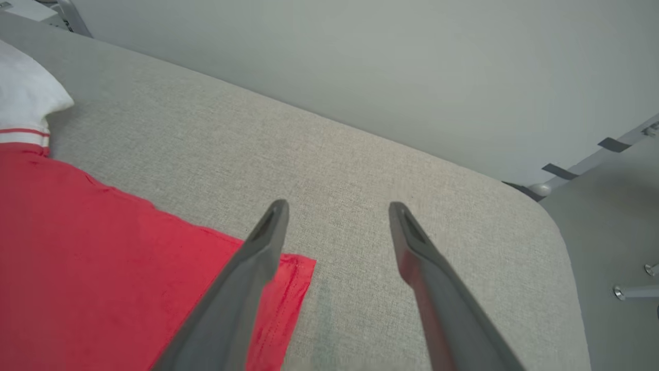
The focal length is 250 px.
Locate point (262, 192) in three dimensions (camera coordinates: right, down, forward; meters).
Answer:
(-0.064, 0.008, 0.252)

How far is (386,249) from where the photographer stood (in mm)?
248

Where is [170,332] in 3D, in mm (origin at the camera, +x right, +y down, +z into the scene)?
(-112, 105, 177)

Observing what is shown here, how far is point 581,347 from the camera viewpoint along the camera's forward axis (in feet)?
0.80

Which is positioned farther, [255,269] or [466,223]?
[466,223]

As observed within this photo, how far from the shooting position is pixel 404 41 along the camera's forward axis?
388mm

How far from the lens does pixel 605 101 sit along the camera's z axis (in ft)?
1.16

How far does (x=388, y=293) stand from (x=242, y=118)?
251mm

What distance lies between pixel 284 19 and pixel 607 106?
0.52 metres

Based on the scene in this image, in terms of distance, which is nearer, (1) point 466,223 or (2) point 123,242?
(2) point 123,242

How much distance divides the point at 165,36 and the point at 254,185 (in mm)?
519

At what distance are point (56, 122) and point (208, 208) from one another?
19.2 cm

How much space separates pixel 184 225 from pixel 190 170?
0.06 meters

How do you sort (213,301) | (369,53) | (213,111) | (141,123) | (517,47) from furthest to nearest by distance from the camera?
(369,53), (517,47), (213,111), (141,123), (213,301)

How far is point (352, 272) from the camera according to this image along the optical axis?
22.9 cm

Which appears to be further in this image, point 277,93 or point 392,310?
point 277,93

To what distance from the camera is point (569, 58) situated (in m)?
0.33

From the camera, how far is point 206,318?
58mm

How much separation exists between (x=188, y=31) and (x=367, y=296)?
0.60 metres

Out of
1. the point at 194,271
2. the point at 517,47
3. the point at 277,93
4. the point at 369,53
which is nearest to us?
the point at 194,271

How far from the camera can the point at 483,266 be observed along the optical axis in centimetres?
26.2

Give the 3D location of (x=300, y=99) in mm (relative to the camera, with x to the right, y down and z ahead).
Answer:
(-57, -186, 548)

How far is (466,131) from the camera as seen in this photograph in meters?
0.48
